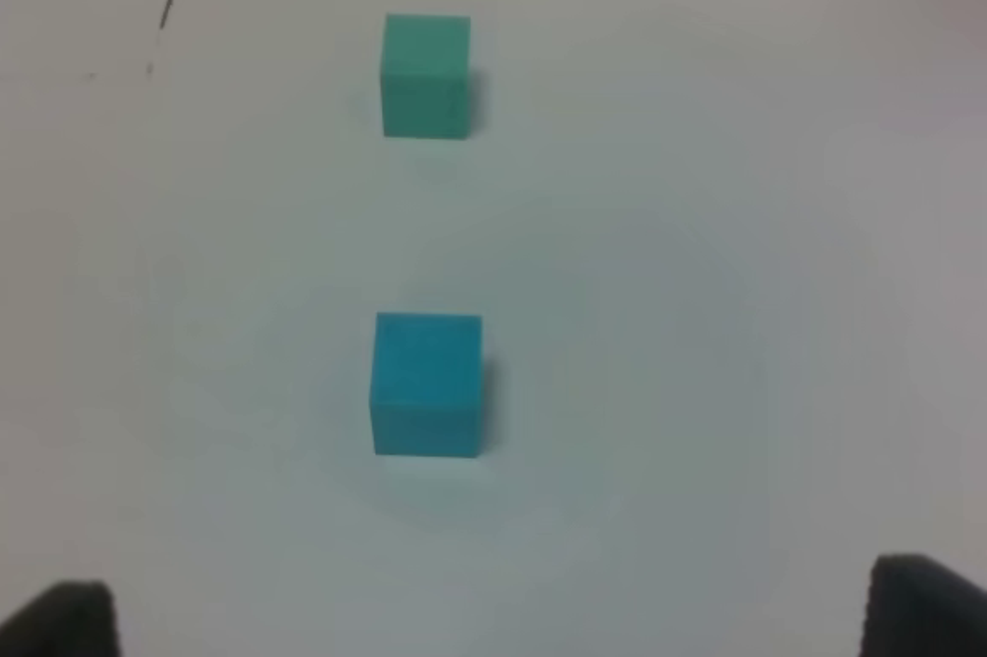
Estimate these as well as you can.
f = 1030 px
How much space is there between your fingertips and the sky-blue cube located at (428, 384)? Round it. 26 centimeters.
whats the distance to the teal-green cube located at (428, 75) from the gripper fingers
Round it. 39 centimeters.
